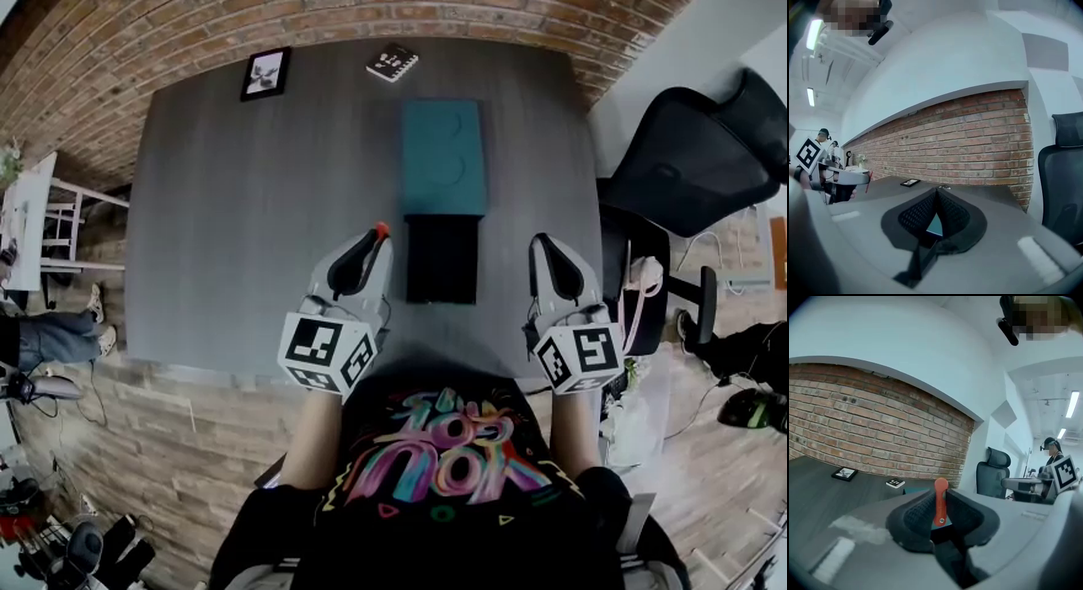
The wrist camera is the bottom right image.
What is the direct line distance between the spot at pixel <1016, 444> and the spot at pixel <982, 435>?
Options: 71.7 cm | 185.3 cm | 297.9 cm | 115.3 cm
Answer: 115.3 cm
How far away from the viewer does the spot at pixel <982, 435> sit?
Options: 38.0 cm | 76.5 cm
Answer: 76.5 cm
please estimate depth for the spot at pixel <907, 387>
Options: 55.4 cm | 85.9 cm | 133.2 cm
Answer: 55.4 cm
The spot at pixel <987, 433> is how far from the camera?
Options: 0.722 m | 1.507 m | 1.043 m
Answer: 0.722 m
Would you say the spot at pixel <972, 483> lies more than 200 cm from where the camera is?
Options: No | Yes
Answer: No
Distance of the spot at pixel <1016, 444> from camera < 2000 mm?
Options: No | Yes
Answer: Yes
